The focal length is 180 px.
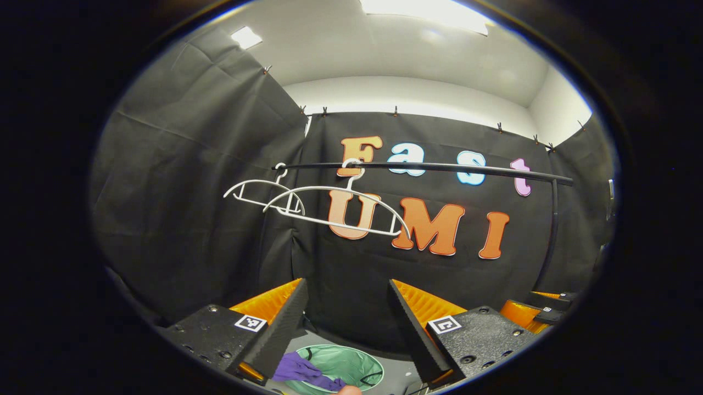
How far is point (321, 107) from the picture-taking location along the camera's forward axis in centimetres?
133.7

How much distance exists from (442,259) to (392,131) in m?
0.942

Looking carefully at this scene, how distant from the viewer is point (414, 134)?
1.015 metres

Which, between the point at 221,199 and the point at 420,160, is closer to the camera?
the point at 221,199

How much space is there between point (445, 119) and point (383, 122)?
45.1cm

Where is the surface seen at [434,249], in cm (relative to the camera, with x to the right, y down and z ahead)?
(43.4, 29.6, 81.5)

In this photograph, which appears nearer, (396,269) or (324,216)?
(396,269)

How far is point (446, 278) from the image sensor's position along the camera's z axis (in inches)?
30.06

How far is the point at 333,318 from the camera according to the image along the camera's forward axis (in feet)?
3.035

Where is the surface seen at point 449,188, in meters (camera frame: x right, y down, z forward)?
(0.536, -0.066, 0.852)

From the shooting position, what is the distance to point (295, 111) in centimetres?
112.4

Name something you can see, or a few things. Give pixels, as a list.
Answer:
- black rail [439, 167]

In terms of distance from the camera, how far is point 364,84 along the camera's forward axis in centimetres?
195.5

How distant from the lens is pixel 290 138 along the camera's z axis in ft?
3.750

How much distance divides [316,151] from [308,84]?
79.90 inches

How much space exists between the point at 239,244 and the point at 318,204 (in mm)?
595

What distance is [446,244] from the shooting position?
0.795 m

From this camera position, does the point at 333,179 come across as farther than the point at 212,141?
Yes
